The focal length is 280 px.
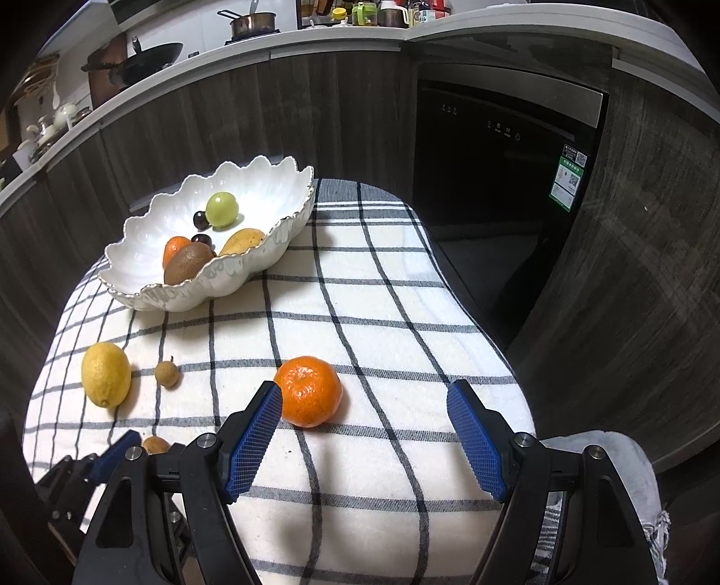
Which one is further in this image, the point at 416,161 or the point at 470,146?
the point at 416,161

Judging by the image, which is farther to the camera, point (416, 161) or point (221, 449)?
point (416, 161)

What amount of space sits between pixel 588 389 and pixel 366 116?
2.744 feet

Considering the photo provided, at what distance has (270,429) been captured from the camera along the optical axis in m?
0.098

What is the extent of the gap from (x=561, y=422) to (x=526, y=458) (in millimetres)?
429

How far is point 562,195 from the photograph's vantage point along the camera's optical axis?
0.913ft

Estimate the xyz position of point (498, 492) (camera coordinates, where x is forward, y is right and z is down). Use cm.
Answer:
(5.9, 3.8, 5.1)

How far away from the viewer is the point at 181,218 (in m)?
0.336

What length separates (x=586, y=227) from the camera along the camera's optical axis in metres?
0.254

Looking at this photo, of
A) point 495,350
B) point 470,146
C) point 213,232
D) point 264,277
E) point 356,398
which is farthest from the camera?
point 470,146

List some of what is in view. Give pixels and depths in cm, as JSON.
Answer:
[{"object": "bowl", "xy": [149, 293], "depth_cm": 17.4}, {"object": "tangerine", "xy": [308, 390], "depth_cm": 15.5}, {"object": "black dishwasher", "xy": [504, 149], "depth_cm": 36.8}]

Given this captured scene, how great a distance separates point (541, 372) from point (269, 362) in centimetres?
43.6

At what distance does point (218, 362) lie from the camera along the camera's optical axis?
8.23 inches

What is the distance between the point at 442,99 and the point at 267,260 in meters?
0.581

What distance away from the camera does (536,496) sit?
0.157 feet

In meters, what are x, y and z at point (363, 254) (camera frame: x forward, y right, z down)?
(0.293, 0.000, -0.060)

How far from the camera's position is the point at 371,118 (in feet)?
2.210

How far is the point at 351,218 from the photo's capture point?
342 mm
